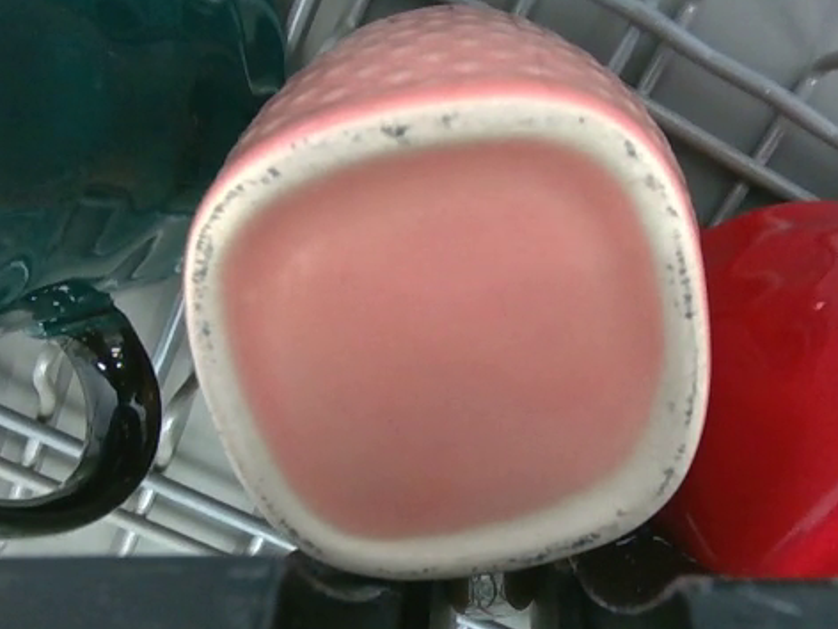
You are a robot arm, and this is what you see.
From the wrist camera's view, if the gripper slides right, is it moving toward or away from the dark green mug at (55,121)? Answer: away from
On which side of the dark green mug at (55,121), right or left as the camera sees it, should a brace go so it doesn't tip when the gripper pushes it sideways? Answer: left
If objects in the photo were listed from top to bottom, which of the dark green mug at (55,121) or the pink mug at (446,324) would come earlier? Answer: the dark green mug
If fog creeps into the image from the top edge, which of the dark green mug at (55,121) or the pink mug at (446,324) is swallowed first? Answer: the dark green mug
